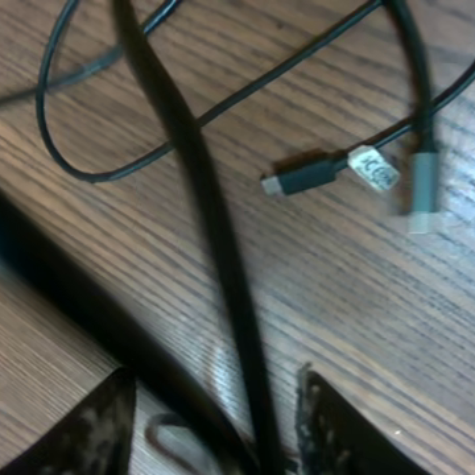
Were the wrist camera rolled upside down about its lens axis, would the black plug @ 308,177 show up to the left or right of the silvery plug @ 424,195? right
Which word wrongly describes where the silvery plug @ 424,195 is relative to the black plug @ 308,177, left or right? left
